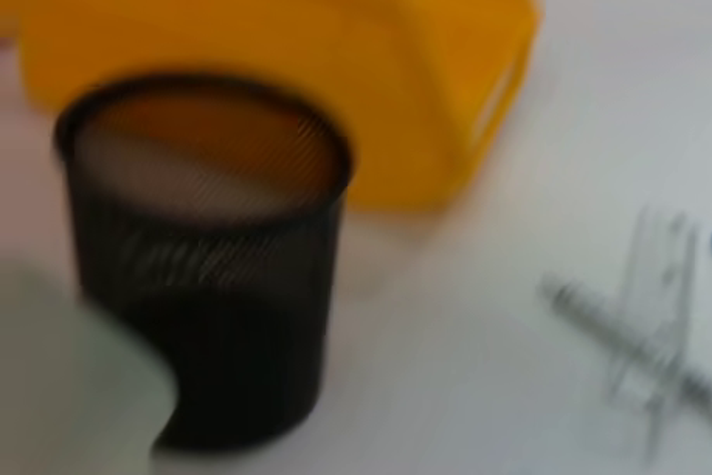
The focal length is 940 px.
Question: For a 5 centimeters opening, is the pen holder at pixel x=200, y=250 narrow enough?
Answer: No

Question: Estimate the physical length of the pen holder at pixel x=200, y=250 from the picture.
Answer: Approx. 12.1 centimeters

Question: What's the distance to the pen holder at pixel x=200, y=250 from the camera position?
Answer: Approx. 25.6 centimeters

